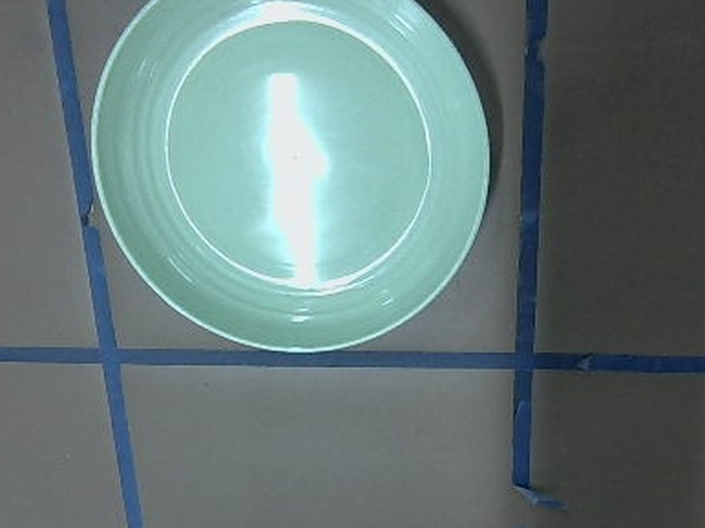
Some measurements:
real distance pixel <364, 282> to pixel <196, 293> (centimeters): 9.4
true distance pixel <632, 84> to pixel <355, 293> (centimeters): 17.8
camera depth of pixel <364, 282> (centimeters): 46.4
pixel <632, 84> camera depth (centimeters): 41.7
